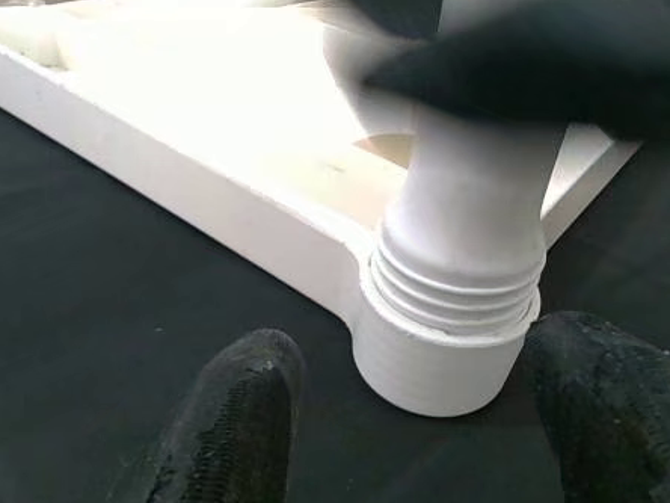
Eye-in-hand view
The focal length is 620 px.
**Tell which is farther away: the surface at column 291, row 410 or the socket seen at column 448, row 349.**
The socket seen at column 448, row 349 is the farther one.

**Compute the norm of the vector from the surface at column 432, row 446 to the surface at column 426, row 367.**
Close to 2.6 cm.

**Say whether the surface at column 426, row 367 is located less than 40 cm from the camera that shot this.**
yes

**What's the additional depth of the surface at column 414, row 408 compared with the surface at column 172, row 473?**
Roughly 12.5 cm farther from the camera.

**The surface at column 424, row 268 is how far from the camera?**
I'd estimate 16.6 cm.

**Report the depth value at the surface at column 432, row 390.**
It's about 18.3 cm away.

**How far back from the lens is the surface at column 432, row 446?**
Roughly 18.2 cm.

